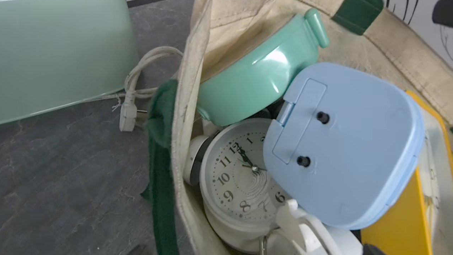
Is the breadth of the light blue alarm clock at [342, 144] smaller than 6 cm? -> no
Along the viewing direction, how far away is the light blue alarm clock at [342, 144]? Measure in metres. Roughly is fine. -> Roughly 0.14 m from the viewpoint.
